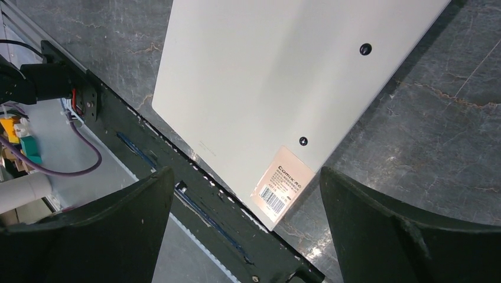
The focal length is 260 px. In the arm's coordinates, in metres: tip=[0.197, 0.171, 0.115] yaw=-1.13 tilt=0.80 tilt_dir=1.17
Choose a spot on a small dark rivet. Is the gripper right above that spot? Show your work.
Small dark rivet: pixel (366, 48)
Going straight down, the gripper lands at: (306, 133)
Error right in the picture ≈ 0.039 m
Error up in the picture ≈ 0.069 m
Picture right, in the arm's axes = (cos(yaw), sin(yaw)) = (cos(-1.13), sin(-1.13)) = (0.427, -0.904)
Picture up, in the arm's axes = (-sin(yaw), cos(yaw)) = (0.904, 0.427)
Move = error right * picture right + error up * picture up = 0.039 * (0.427, -0.904) + 0.069 * (0.904, 0.427) = (0.079, -0.006) m
Goal = tip + move = (0.197, 0.171) + (0.079, -0.006) = (0.276, 0.165) m
Length of the move = sqrt(0.079^2 + (-0.006)^2) = 0.079 m
Lined up (within 0.02 m)? 0.079 >= 0.02, so no
